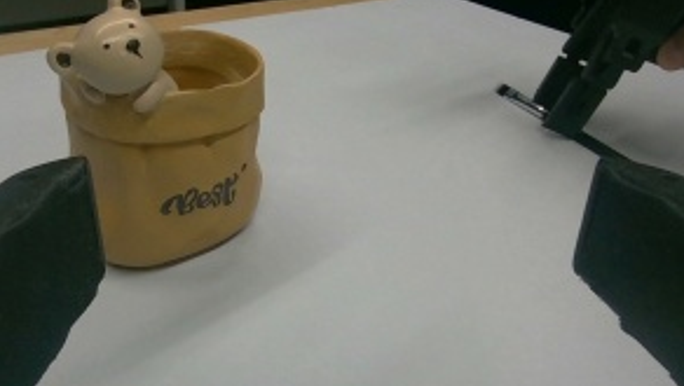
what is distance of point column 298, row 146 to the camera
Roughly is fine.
The camera is 0.31 meters from point column 298, row 146.
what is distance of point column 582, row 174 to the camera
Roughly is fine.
The camera is 0.33 meters from point column 582, row 174.
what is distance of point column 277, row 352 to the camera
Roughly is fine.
The camera is 0.18 meters from point column 277, row 352.
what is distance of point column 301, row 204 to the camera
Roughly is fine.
The camera is 0.26 meters from point column 301, row 204.
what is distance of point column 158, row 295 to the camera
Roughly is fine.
The camera is 0.19 meters from point column 158, row 295.
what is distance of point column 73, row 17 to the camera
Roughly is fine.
The camera is 1.57 meters from point column 73, row 17.
